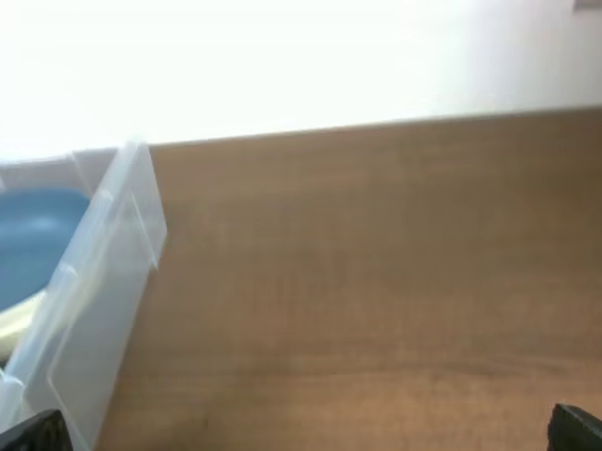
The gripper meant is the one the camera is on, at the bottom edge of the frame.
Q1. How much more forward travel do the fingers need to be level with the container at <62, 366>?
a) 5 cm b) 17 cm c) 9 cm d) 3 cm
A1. b) 17 cm

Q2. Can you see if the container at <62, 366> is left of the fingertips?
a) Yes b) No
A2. a) Yes

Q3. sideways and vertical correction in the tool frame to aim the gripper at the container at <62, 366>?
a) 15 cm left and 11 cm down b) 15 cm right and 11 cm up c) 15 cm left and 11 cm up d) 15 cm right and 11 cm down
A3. a) 15 cm left and 11 cm down

